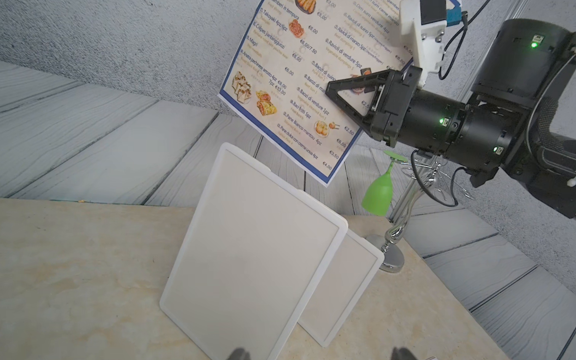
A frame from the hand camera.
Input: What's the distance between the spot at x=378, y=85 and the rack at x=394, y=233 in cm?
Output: 56.4 cm
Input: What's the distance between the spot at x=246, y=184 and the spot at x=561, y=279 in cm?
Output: 80.3 cm
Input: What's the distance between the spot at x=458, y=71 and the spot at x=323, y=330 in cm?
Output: 82.6 cm
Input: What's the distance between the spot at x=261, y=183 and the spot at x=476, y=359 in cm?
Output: 66.5 cm
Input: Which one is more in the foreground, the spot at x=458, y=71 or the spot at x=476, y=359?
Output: the spot at x=476, y=359
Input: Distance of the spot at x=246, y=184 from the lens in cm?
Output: 37.0 cm
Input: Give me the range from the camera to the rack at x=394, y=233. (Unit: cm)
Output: 73.5 cm
